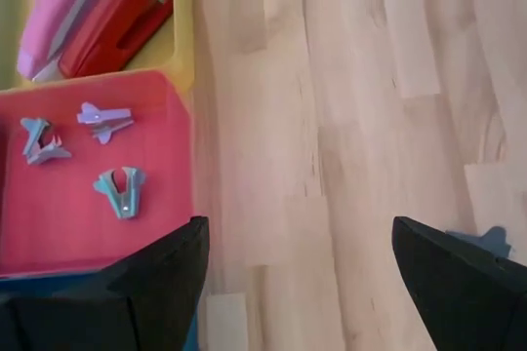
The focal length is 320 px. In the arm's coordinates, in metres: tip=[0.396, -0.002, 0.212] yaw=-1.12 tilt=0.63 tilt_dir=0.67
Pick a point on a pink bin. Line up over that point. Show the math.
Pink bin: at (60, 233)
Going straight down, the gripper lands at: (322, 253)
Gap right in the picture ≈ -0.296 m
Gap up in the picture ≈ 0.024 m
Picture right, in the arm's axes = (cos(yaw), sin(yaw)) = (cos(-1.12), sin(-1.12)) = (0.436, -0.900)
Picture up, in the arm's axes = (-sin(yaw), cos(yaw)) = (0.900, 0.436)
Move = gap right * picture right + gap up * picture up = -0.296 * (0.436, -0.900) + 0.024 * (0.900, 0.436) = (-0.107, 0.277) m
Target = tip + move = (0.396, -0.002) + (-0.107, 0.277) = (0.289, 0.275) m
Length of the move = sqrt((-0.107)^2 + 0.277^2) = 0.297 m
Lined up before the move (within 0.02 m)? 0.297 >= 0.02, so no
